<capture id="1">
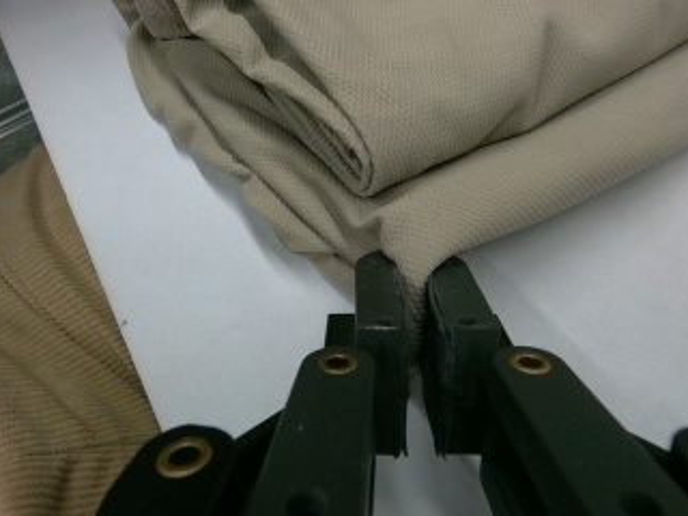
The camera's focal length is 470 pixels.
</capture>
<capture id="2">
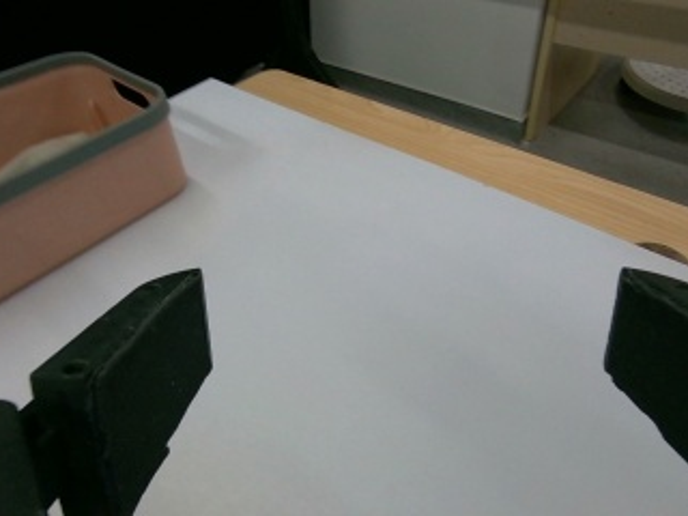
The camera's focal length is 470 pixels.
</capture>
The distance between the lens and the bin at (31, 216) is 0.351 metres.
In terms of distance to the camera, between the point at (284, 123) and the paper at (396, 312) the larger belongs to the point at (284, 123).
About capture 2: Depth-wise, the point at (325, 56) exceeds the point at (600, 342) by 1.512 metres.
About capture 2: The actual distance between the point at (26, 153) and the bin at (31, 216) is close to 0.130 metres.
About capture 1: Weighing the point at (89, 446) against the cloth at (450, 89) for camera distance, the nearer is the cloth at (450, 89).
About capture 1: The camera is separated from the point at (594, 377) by 0.104 metres.
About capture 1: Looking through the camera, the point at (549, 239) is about 0.122 metres away.
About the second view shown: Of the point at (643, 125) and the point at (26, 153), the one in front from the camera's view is the point at (26, 153).
